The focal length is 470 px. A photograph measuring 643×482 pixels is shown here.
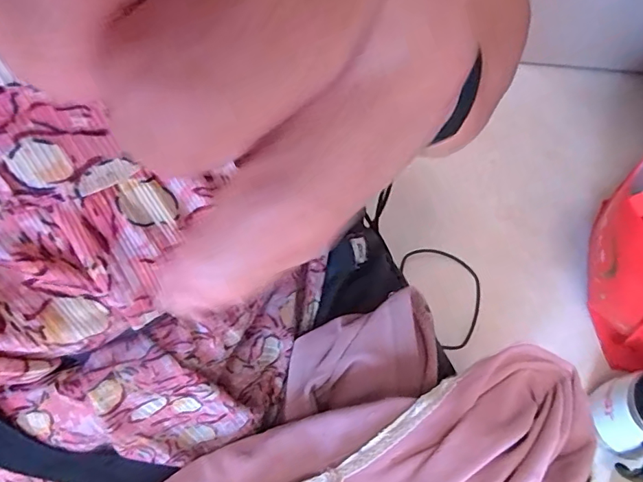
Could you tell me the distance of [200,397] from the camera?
0.786ft

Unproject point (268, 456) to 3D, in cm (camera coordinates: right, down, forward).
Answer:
(-2.8, 11.5, 24.0)

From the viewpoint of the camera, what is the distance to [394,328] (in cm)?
27.5

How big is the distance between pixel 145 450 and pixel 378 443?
0.123 meters

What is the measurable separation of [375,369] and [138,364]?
0.431 feet

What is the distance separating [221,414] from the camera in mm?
249

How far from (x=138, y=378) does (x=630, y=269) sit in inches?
21.49

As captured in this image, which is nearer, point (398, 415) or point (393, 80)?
point (393, 80)

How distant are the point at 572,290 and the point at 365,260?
56.8cm

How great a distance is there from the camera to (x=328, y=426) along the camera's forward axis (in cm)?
24.1

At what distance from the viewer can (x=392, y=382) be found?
269 millimetres

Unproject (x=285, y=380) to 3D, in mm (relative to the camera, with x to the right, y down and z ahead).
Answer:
(-21, 87, 282)

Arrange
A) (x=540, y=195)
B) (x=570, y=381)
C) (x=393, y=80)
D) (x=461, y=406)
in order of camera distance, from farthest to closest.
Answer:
(x=540, y=195) > (x=570, y=381) > (x=461, y=406) > (x=393, y=80)

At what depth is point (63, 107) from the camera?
0.154 metres

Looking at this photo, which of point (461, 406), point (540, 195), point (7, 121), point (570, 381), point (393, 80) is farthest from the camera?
point (540, 195)

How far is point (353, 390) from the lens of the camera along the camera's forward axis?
27.6 cm

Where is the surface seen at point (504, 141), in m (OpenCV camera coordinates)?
(0.351, -0.184, 0.881)

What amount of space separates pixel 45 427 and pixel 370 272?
0.212 meters

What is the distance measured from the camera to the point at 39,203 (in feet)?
0.521

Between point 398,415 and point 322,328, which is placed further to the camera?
point 322,328

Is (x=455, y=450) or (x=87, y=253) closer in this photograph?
(x=87, y=253)

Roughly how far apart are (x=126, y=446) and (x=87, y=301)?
0.335ft

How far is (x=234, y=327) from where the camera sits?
0.250 metres
